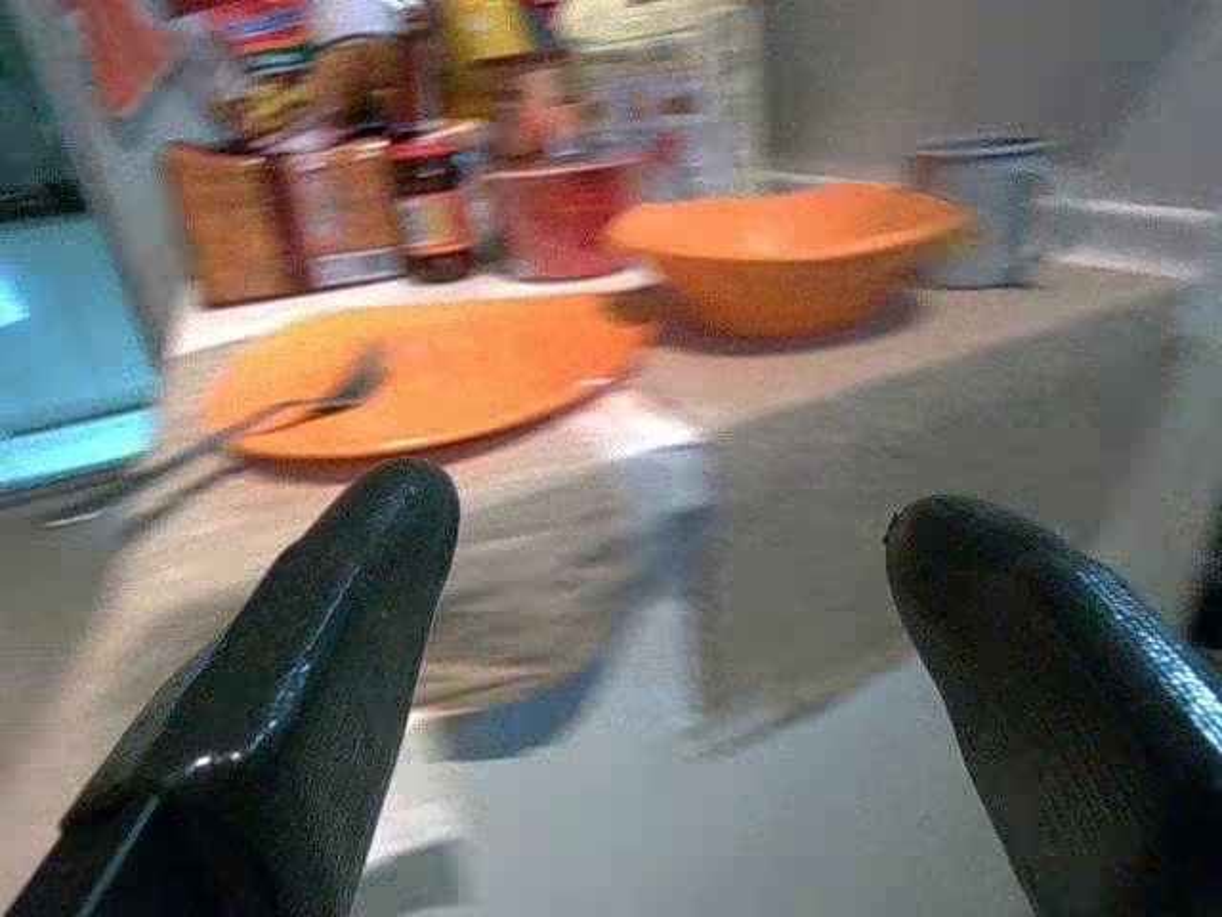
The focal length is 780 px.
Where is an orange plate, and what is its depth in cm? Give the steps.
Position in the image: (478, 367)
Edge pixels: (207, 396), (631, 360)
Size in the image = √((631 − 207)² + (396 − 360)²) = 426 px
Actual size ≈ 20.9 cm
Depth = focal length × actual size ÷ size in the image = 780 × 20.9 ÷ 426 = 38.3 cm
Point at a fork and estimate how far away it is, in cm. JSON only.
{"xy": [367, 373], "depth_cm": 40.5}
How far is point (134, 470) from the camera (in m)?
0.349
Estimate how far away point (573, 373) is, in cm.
37.6
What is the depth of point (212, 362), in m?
0.477
